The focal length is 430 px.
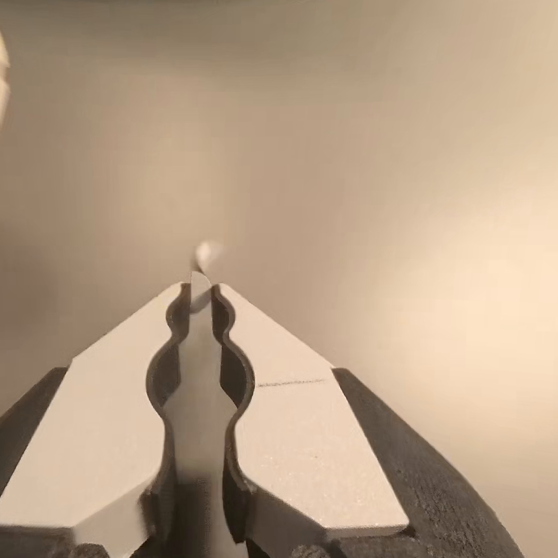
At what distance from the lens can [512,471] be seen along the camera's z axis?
15.9cm

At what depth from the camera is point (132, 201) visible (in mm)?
187

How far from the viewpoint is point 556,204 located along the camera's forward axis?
21.5 centimetres

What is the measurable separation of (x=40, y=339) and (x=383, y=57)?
0.713 feet

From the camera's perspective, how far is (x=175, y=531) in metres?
0.131

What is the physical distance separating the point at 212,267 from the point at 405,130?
0.116m

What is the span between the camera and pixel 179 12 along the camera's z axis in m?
0.244

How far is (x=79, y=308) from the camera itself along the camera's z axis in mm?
161

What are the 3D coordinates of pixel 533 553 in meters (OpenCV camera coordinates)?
(0.080, 0.090, 0.147)

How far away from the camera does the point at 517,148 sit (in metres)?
0.228

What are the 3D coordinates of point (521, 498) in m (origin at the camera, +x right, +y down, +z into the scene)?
(0.079, 0.076, 0.155)

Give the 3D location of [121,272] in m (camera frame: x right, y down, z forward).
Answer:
(-0.068, -0.002, 0.171)

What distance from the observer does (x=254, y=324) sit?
0.110m

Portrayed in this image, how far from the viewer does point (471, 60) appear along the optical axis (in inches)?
9.90
